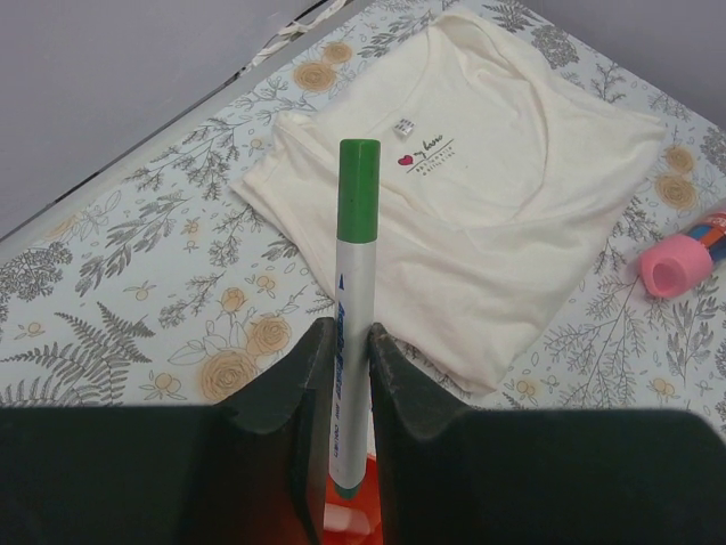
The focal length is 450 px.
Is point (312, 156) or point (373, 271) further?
point (312, 156)

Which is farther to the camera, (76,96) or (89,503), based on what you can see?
(76,96)

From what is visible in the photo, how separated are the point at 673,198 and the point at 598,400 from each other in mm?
216

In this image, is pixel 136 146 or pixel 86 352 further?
pixel 136 146

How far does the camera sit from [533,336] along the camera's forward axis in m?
0.33

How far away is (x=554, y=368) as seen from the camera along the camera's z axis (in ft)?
1.10

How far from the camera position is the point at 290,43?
0.46m

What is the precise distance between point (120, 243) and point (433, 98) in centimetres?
29.3

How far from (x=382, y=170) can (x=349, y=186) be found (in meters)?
0.23

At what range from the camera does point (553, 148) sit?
1.304 feet

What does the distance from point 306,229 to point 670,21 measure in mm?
443

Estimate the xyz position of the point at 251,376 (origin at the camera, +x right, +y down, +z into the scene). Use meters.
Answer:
(-0.077, 0.072, 0.307)

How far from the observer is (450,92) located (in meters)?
0.41

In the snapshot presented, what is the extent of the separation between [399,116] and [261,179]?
13.5 cm

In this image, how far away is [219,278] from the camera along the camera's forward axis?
333 mm

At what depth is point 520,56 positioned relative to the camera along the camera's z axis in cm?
42.2

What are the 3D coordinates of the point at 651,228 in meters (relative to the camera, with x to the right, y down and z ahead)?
(0.256, -0.039, 0.398)

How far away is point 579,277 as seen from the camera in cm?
34.8

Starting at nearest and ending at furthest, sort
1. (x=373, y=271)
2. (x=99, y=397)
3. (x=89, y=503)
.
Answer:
(x=89, y=503) < (x=373, y=271) < (x=99, y=397)

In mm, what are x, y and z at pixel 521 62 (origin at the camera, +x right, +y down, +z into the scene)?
(148, -197, 420)

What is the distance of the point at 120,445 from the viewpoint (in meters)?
0.03

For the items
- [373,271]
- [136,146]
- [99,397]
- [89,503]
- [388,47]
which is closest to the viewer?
[89,503]
